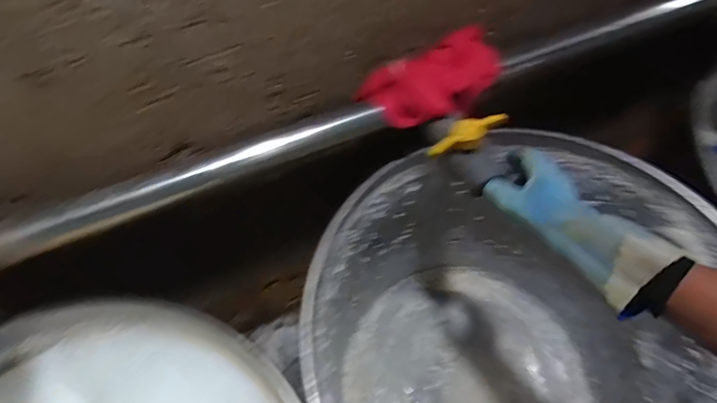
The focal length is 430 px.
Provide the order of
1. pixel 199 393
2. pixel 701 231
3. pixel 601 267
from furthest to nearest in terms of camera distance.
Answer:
pixel 701 231, pixel 199 393, pixel 601 267

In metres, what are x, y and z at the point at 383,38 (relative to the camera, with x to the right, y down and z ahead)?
(0.042, -0.274, 0.720)

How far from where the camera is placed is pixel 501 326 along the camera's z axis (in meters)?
1.415

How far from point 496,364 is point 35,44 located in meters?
1.380

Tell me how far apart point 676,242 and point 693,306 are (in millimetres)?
498

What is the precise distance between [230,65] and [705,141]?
56.90 inches

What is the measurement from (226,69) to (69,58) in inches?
7.77

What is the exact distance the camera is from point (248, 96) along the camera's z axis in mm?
722

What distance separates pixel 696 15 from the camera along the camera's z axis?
37.48 inches

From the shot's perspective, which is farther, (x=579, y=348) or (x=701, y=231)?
(x=579, y=348)

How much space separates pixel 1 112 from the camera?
2.087ft

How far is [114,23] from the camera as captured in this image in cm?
52.8

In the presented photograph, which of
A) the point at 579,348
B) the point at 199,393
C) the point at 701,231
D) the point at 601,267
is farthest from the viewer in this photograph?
the point at 579,348

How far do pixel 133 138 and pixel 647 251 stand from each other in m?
0.764

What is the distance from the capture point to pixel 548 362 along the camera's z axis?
4.443ft

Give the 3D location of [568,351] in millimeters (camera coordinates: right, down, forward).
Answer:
(666, 477, 1351)

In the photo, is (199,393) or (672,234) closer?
(199,393)

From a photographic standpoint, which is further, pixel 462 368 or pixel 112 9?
pixel 462 368

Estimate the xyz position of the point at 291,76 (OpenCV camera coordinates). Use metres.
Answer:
(-0.111, -0.207, 0.715)

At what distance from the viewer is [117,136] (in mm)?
720

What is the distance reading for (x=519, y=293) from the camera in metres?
1.404

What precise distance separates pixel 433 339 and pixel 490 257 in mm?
324

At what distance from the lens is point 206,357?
76.2 cm
